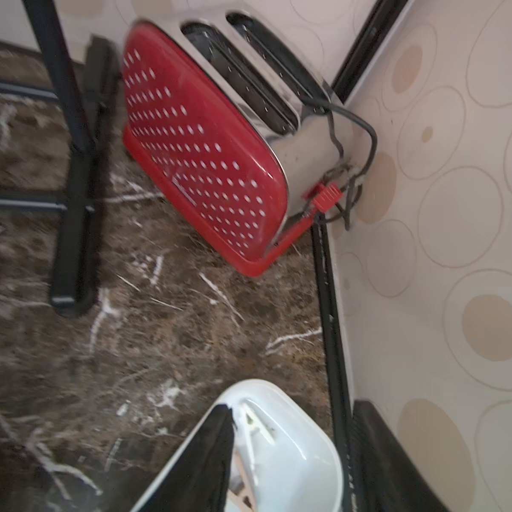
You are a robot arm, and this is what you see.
To reach the white tray near (309, 460), does the red dotted toaster near (202, 151) need to go left or right, judging by the image? Answer: right
Against the pale clothespin near (256, 421), is the red dotted toaster near (202, 151) down or up in the picture? Answer: up
If you start at the red dotted toaster near (202, 151) and move toward the white tray near (309, 460) in the picture, do you go down or up? Answer: down
To keep away from the pale clothespin near (256, 421), should the gripper head left or head right? Answer: right
